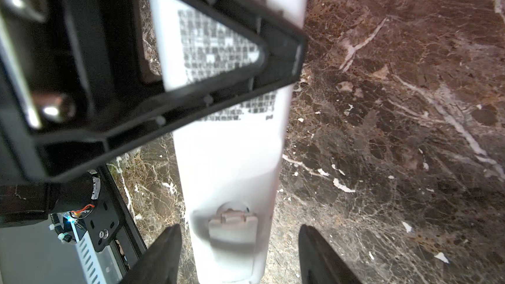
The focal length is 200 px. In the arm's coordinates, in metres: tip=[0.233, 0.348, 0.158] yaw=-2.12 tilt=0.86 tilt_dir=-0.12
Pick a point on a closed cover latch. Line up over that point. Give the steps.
Closed cover latch: at (232, 224)
Where the gripper would land: (241, 234)
Gap right in the image ~ -0.003 m
Gap up in the image ~ 0.004 m
Image right, in the arm's axes = (cos(yaw), sin(yaw)) = (cos(-2.12), sin(-2.12)) = (-0.522, -0.853)
Image up, in the arm's axes = (-sin(yaw), cos(yaw)) = (0.853, -0.522)
Move = gap right * image right + gap up * image up = -0.003 * (-0.522, -0.853) + 0.004 * (0.853, -0.522) = (0.005, 0.000) m
Goal = tip + move = (0.233, 0.348) + (0.005, 0.000) = (0.238, 0.348) m
Distance to move = sqrt(0.005**2 + 0.000**2) = 0.005 m
Lined up before moving (within 0.02 m)? 0.005 < 0.02, so yes
